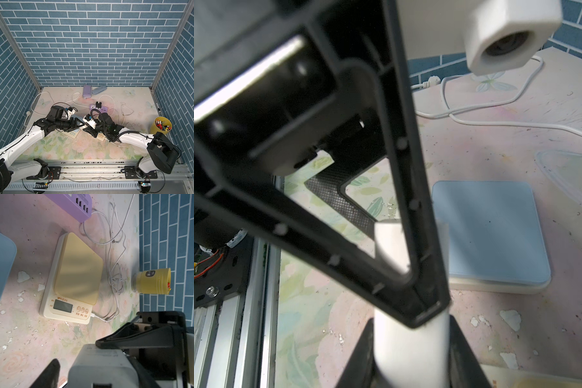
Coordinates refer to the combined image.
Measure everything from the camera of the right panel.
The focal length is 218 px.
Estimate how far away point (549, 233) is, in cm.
27.4
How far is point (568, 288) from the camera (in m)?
0.234
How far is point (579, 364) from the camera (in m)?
0.196
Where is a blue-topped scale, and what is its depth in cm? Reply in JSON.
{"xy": [491, 231], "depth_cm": 24.9}
